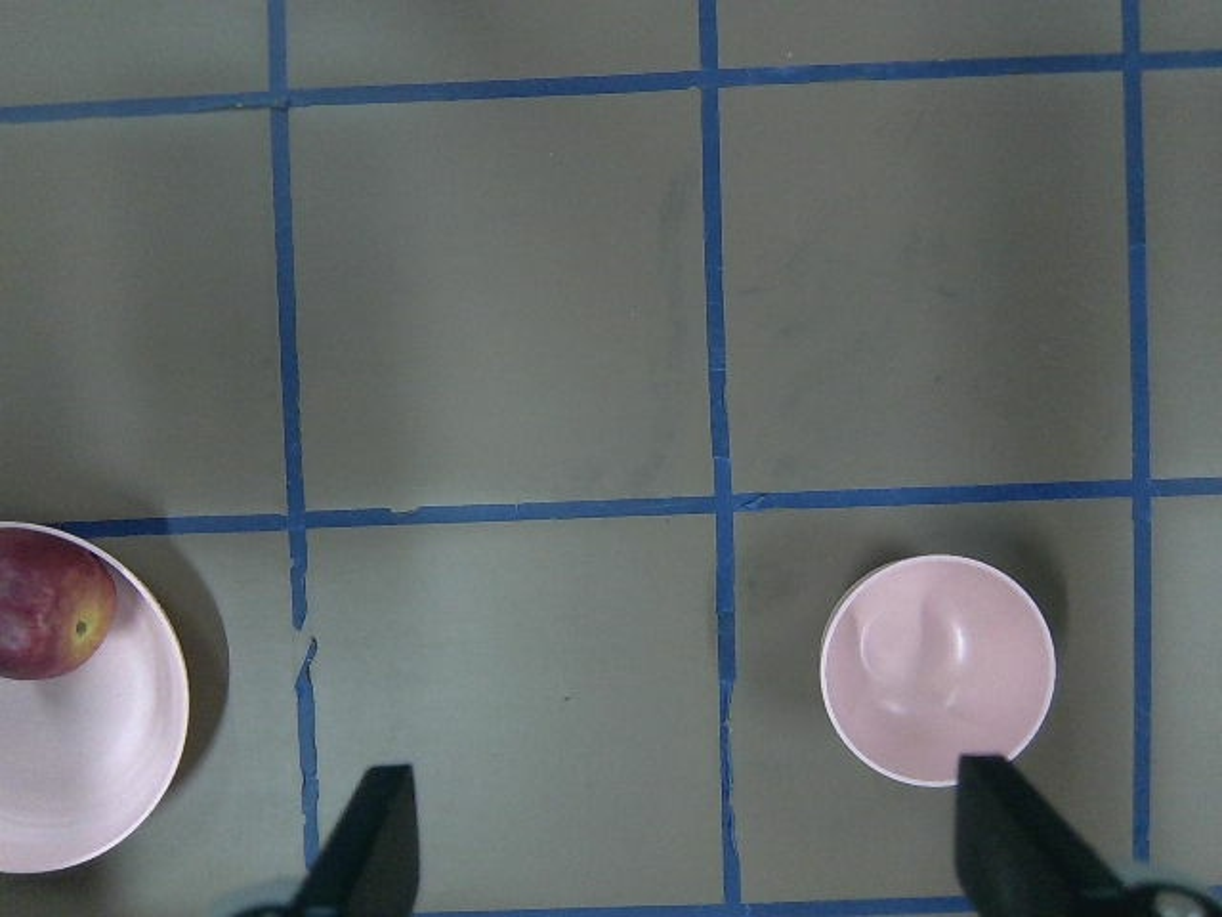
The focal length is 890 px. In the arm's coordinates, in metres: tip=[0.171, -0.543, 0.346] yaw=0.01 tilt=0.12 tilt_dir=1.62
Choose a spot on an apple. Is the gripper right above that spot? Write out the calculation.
Apple: pixel (58, 587)
Spot straight below the gripper: (645, 575)
Gap right in the picture ≈ -0.298 m
Gap up in the picture ≈ 0.006 m
Picture right, in the arm's axes = (cos(yaw), sin(yaw)) = (cos(0.01), sin(0.01)) = (1.000, 0.010)
Picture up, in the arm's axes = (-sin(yaw), cos(yaw)) = (-0.010, 1.000)
Move = gap right * picture right + gap up * picture up = -0.298 * (1.000, 0.010) + 0.006 * (-0.010, 1.000) = (-0.298, 0.003) m
Goal = tip + move = (0.171, -0.543) + (-0.298, 0.003) = (-0.127, -0.540) m
Distance to move = sqrt((-0.298)^2 + 0.003^2) = 0.298 m
Lined up (within 0.02 m)? 0.298 >= 0.02, so no
